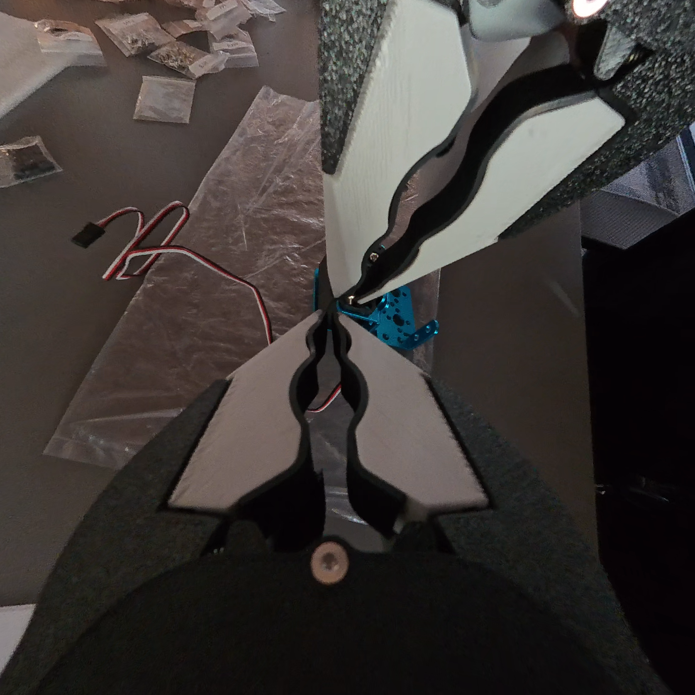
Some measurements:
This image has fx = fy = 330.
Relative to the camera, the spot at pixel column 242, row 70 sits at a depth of 0.294 meters.
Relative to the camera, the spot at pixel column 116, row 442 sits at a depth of 0.154 meters.
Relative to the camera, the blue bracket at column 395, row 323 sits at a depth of 0.208 meters.
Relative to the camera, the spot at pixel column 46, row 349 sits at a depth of 0.166 meters.
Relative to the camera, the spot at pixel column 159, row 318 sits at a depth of 0.183 meters.
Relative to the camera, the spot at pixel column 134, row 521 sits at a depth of 0.059 meters.
